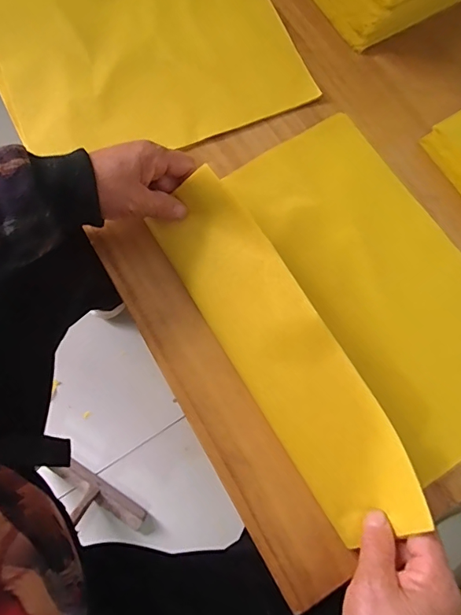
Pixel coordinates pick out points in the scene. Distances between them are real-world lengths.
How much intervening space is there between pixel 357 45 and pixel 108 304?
54.0 cm

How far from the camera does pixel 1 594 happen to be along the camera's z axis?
0.266 metres

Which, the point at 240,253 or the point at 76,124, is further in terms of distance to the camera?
the point at 76,124

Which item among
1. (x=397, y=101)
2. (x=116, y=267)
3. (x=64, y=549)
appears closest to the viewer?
(x=64, y=549)

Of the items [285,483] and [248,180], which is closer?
[285,483]

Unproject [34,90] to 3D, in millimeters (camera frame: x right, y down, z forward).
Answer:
(-198, -219, 408)

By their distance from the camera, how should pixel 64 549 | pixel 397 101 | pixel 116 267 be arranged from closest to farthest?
pixel 64 549, pixel 116 267, pixel 397 101

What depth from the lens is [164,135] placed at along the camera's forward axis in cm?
42.7

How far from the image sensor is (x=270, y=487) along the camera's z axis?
37.6cm

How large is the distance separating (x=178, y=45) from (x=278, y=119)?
13.3 centimetres

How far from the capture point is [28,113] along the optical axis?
401 mm

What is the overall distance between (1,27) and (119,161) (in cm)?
24.8

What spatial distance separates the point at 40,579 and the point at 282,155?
1.286 ft

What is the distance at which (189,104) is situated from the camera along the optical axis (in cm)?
43.4

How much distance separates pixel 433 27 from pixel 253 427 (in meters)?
0.468

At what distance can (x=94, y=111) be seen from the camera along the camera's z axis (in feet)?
1.370

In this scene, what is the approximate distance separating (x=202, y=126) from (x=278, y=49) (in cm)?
12.1

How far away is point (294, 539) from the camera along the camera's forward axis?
0.375m

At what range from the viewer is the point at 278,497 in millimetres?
376

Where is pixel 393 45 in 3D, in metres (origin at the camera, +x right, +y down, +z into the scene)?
(0.176, -0.287, 0.472)

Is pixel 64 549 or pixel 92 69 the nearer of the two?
pixel 64 549

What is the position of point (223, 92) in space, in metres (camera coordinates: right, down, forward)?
(-0.009, -0.225, 0.440)

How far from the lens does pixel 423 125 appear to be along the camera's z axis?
1.514ft
